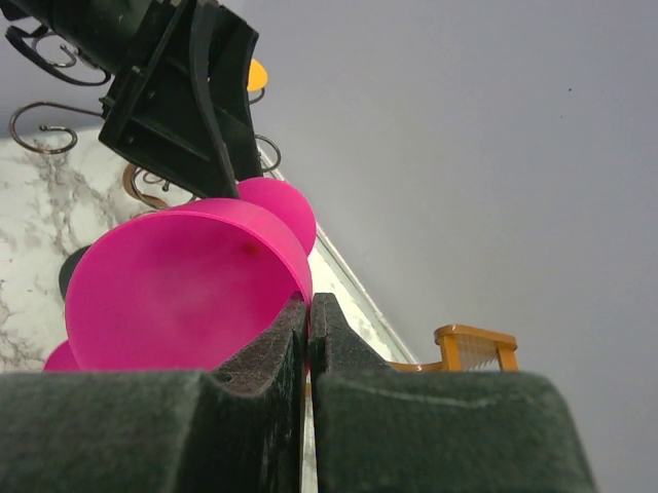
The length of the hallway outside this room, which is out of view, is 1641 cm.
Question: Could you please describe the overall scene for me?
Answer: Two dark gripper fingers are in the foreground at the rim of a bright pink, rounded container, with more pink items nearby. Behind it are a black angular object, curled metal pieces and a pale marble-patterned surface. A plain grey wall fills much of the right side, with part of a wooden piece of furniture, which looks like a chair, lower down.

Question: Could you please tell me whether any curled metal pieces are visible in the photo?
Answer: Yes, there are curled metal pieces visible towards the upper left.

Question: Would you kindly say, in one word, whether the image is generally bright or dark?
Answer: Bright

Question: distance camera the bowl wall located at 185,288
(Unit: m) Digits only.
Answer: 0.179

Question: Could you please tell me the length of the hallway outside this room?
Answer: The hallway outside this room is 1641 cm long.

